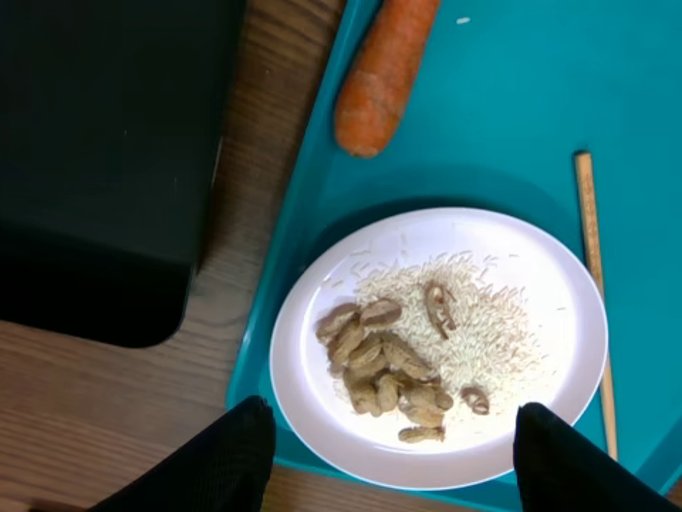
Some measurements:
Estimate the vertical offset, in the end effector's frame, from the end-effector axis to the carrot near column 374, row 94. [m] Jog 0.049 m up.
how much do i slide the jaws over and up or down so they're lined up on the teal tray near column 624, row 78
[m] Just 0.108 m to the right and 0.053 m up.
Sideways, where's the carrot near column 374, row 94 compared to the fingertips, in m? Probably 0.008 m to the left.
How deep is the teal tray near column 624, row 78 relative to the fingertips, in the gripper's pointing direction, in m? Approx. 0.161 m.
Depth to the carrot near column 374, row 94, please. [m] Around 0.188 m.
